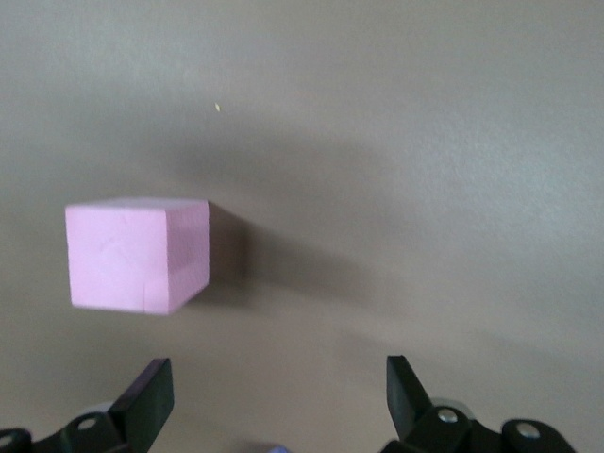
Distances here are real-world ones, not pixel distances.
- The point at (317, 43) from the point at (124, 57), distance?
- about 5.2 inches
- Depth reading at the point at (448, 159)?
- about 8.7 inches
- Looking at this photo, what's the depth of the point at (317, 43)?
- about 8.8 inches
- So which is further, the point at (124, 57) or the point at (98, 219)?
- the point at (124, 57)
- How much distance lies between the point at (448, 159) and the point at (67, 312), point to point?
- about 11.9 inches
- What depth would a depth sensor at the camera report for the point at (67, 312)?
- about 11.3 inches
